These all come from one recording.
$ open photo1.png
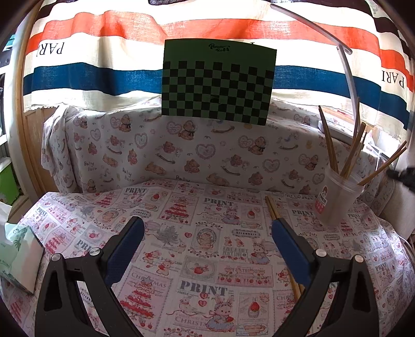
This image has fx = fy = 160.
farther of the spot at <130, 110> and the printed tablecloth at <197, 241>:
spot at <130, 110>
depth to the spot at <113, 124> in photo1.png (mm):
277
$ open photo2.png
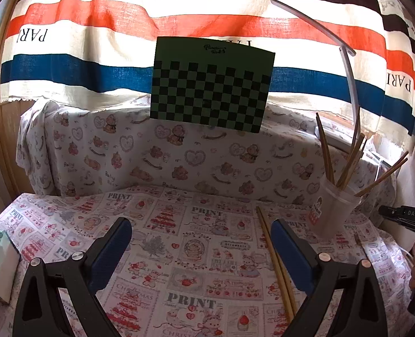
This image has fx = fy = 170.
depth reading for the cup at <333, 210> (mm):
234
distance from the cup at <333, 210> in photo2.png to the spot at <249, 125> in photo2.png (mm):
206
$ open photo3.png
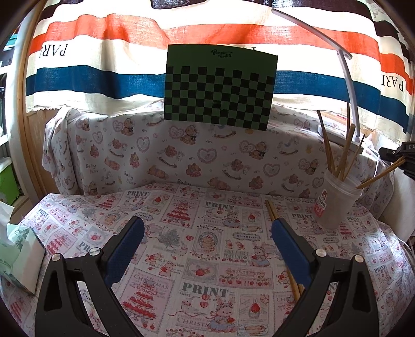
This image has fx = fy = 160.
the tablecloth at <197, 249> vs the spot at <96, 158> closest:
tablecloth at <197, 249>
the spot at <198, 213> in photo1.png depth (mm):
256
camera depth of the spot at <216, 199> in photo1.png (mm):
293
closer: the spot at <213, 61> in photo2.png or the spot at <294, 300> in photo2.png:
spot at <294, 300> in photo2.png
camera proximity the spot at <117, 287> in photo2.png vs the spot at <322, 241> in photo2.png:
spot at <117, 287> in photo2.png
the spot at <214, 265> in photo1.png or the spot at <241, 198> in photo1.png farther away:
spot at <241, 198> in photo1.png
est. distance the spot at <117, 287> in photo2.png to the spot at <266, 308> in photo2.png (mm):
172
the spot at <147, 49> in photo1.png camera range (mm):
223
